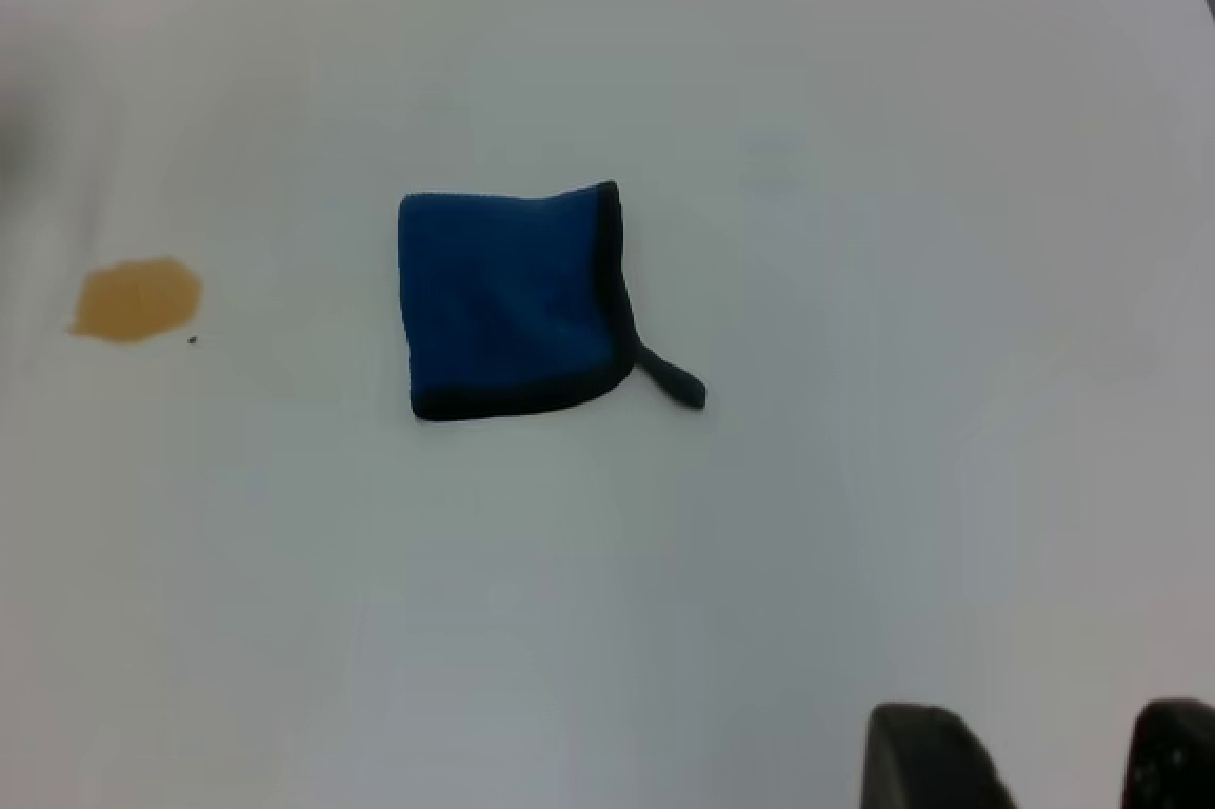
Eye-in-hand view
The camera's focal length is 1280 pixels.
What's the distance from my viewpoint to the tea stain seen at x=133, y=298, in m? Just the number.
0.61

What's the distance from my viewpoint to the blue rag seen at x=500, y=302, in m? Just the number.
0.58

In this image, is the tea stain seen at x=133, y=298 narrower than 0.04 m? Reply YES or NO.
NO.

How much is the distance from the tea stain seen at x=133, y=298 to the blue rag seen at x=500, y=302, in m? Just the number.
0.18

